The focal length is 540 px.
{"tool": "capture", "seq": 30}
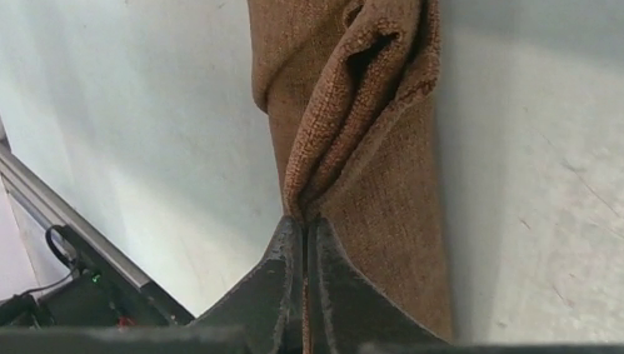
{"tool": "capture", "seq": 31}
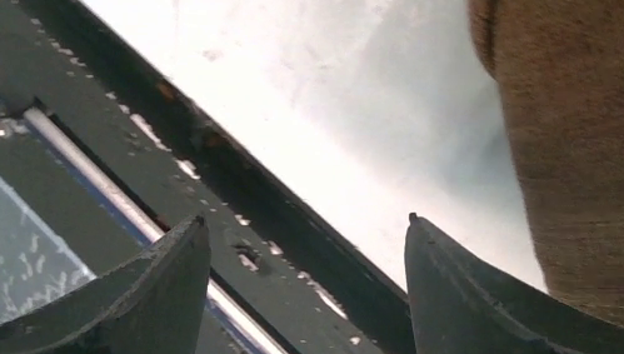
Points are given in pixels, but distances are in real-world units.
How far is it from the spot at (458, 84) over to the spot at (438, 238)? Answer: I get 4.5cm.
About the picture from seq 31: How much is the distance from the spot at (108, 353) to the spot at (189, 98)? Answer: They're about 14.6cm apart.
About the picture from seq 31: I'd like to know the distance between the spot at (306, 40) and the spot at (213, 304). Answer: About 13.9cm, straight-line.
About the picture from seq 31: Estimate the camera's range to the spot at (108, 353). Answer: Depth: 7.6cm.
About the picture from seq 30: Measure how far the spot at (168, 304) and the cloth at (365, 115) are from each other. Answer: Around 37.1cm, point to point.
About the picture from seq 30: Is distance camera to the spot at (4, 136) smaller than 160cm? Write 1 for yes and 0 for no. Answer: 1
